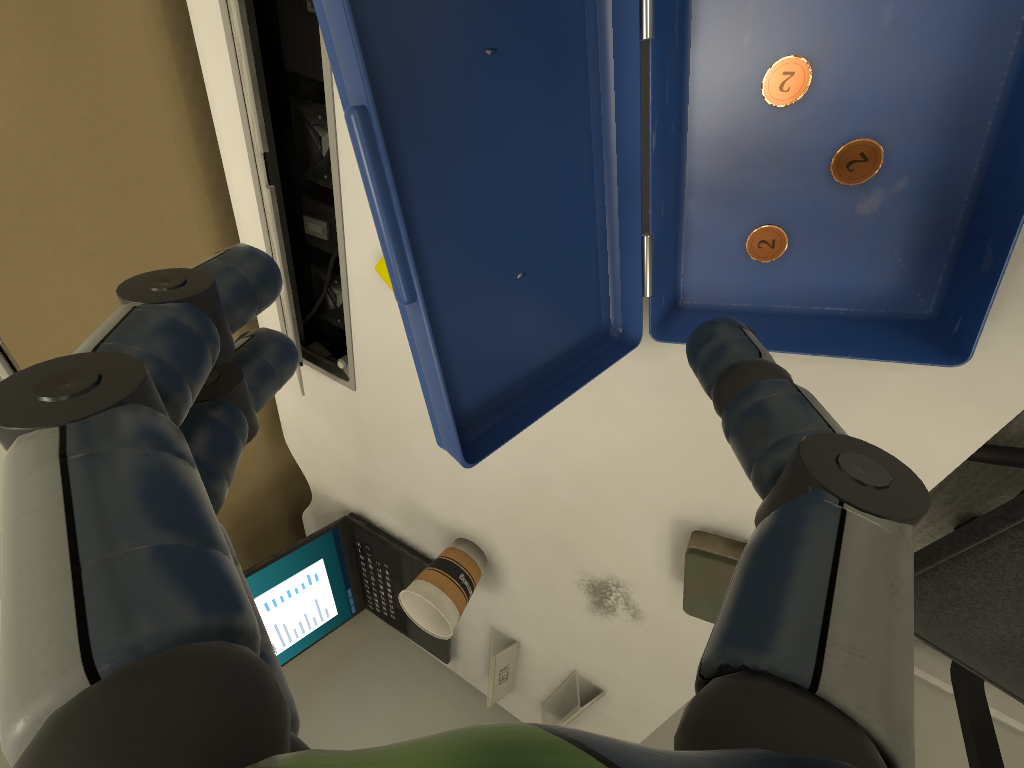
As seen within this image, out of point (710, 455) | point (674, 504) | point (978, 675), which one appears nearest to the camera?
point (710, 455)

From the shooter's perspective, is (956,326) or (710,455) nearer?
(956,326)

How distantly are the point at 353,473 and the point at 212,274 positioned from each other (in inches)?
28.14

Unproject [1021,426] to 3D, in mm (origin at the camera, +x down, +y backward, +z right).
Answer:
(83, -906, 1000)

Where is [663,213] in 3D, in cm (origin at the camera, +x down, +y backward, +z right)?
(-11.0, -29.9, 9.8)

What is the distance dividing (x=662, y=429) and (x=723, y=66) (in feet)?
0.90

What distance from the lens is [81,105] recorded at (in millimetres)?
436

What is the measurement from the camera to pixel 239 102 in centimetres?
47.5

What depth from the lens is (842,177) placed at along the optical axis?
0.27 metres

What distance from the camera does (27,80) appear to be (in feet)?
1.31

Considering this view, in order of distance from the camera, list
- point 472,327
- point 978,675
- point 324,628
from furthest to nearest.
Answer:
point 324,628 → point 978,675 → point 472,327

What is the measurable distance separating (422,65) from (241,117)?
41.5cm

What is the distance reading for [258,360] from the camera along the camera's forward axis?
114mm

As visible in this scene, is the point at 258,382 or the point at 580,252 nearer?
the point at 258,382

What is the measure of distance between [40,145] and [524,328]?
0.50 meters

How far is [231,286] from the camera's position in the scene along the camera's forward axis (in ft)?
0.32

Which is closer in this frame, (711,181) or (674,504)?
(711,181)

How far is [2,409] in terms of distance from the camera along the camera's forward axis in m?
0.06

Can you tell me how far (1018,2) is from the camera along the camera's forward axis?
20.8 cm

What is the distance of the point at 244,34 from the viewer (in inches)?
14.34

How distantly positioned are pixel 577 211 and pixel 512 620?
2.206 feet

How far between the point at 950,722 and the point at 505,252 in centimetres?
163.8

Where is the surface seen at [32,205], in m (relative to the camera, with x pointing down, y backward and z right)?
(-0.168, -0.435, -0.452)
